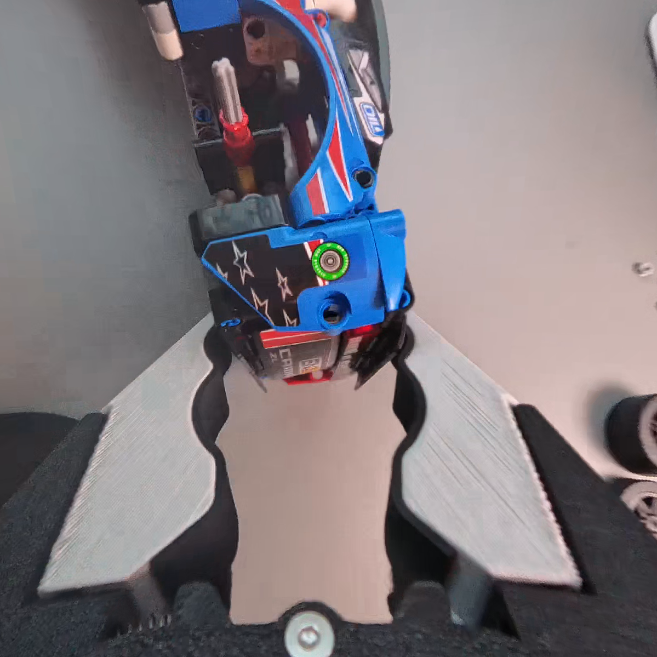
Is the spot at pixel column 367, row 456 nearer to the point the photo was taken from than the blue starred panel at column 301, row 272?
Nope

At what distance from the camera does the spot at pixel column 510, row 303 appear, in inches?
10.2 in

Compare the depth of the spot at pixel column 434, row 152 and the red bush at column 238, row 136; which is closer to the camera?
The red bush at column 238, row 136

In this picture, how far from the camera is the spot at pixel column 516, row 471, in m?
0.078 m

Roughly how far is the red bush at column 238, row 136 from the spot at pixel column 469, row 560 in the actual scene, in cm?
11.5 cm

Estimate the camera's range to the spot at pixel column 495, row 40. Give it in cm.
31.3 cm

